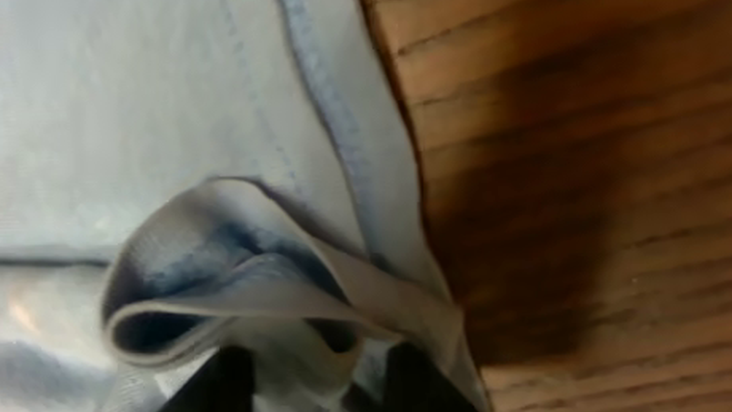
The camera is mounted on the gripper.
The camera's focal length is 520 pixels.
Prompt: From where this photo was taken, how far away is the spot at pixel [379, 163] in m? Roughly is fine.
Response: 0.09 m.

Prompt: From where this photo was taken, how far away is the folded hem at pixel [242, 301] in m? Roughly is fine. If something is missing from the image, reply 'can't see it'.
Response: 0.09 m.

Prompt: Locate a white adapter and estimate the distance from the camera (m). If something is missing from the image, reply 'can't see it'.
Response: can't see it

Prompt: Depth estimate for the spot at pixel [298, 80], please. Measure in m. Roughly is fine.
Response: 0.08 m.

